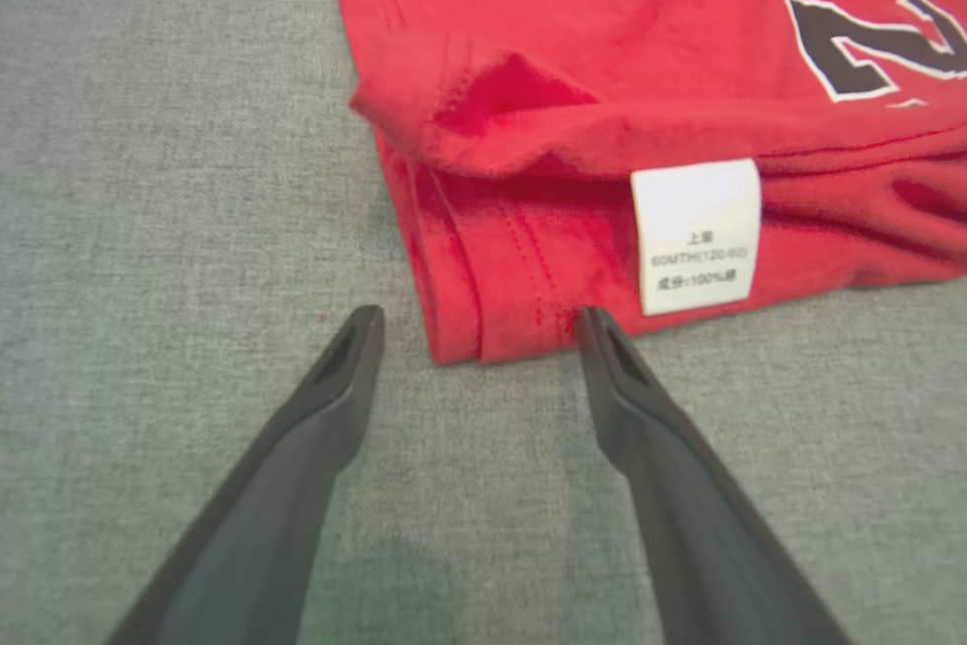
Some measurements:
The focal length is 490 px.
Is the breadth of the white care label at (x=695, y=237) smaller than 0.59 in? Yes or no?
No.
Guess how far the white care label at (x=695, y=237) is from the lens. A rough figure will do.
0.10 m.
